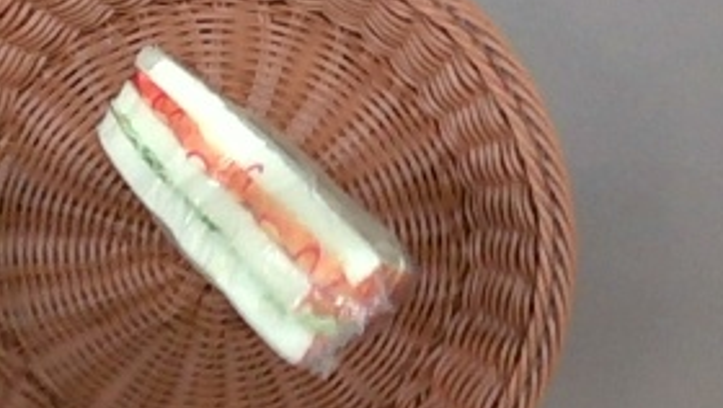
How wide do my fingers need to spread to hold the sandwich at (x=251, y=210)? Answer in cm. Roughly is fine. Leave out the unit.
5
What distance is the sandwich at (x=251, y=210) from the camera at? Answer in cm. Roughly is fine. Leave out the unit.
36
